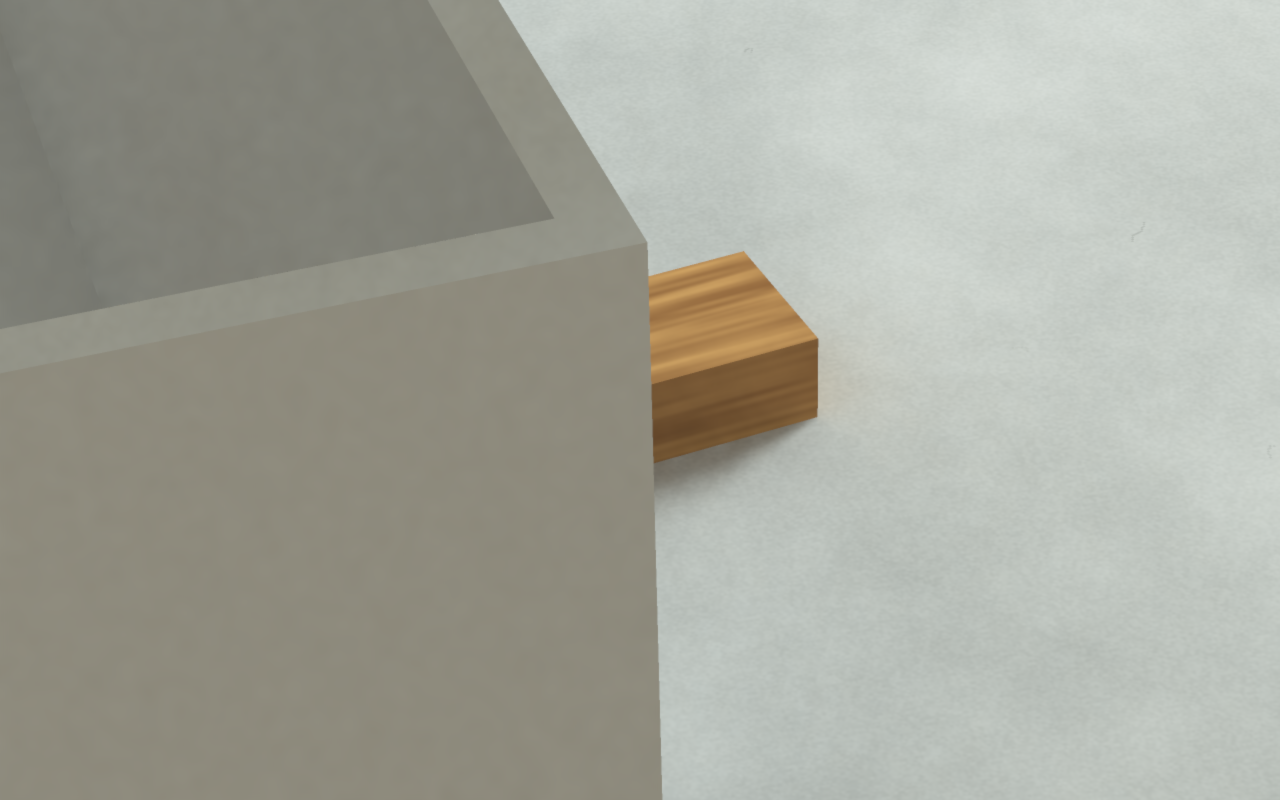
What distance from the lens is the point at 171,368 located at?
8.46 inches

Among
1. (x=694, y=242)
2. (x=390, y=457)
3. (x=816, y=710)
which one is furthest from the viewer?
(x=694, y=242)

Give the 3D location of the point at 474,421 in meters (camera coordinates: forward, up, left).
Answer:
(0.225, -0.001, 0.011)

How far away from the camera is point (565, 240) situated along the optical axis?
0.221 m

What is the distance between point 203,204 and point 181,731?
15.9 cm

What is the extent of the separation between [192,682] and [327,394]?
0.024 meters

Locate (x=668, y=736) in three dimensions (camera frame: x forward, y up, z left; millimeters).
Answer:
(438, -43, -4)

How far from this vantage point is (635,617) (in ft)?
0.783

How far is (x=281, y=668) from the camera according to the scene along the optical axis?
231 millimetres

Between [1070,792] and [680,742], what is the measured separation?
49 mm

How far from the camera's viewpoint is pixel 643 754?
24.6 cm

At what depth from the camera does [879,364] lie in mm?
503

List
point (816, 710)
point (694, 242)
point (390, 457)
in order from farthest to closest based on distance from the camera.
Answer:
1. point (694, 242)
2. point (816, 710)
3. point (390, 457)

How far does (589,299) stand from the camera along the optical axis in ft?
0.729

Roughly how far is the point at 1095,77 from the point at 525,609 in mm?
349

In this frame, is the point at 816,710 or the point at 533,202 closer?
the point at 533,202

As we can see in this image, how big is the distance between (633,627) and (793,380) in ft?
0.819

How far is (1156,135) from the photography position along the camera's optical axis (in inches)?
21.74

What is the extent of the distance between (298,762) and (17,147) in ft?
1.086

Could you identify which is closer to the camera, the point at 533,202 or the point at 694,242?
the point at 533,202

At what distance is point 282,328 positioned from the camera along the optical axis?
0.708 feet

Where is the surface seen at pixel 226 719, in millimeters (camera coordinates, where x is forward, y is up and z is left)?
(232, -22, 28)

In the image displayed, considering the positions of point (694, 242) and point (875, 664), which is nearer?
point (875, 664)
